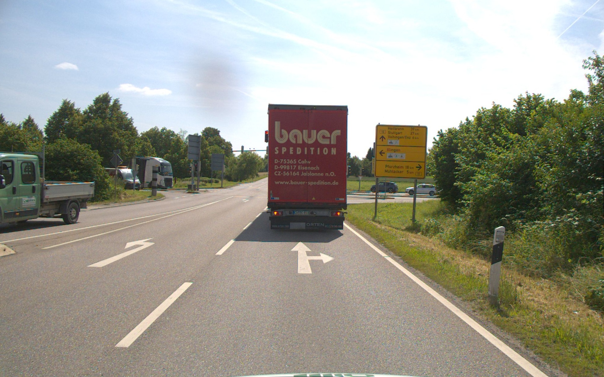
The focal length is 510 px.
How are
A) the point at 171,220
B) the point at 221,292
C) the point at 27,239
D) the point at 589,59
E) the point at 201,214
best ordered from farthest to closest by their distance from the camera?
the point at 201,214 → the point at 171,220 → the point at 589,59 → the point at 27,239 → the point at 221,292

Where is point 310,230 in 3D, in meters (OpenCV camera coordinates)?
(0.13, 1.41, 16.82)

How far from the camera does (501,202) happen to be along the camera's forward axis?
591 inches

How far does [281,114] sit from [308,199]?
2.72 metres

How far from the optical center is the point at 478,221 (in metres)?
15.6

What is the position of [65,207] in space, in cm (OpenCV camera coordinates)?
(-823, 71, 1730)

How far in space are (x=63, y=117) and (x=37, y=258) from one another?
52213 mm

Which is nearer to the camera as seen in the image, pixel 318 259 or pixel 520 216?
pixel 318 259

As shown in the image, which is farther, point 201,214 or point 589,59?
point 201,214

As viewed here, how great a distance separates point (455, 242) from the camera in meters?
16.5

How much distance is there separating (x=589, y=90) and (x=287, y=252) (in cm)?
1130

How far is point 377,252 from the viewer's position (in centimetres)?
1175

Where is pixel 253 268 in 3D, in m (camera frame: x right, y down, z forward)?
(-0.99, 1.45, 9.27)

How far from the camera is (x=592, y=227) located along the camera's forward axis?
1052 centimetres

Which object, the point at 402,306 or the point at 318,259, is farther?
the point at 318,259

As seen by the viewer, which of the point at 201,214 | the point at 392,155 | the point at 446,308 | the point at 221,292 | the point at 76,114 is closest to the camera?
the point at 446,308

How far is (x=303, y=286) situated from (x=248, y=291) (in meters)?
0.83

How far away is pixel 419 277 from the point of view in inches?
337

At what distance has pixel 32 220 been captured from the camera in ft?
49.9

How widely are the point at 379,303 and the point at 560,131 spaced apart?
1061 cm

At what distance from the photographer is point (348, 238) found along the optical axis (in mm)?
14847

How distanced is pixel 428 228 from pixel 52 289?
1632 cm

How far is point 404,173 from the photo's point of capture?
25071mm
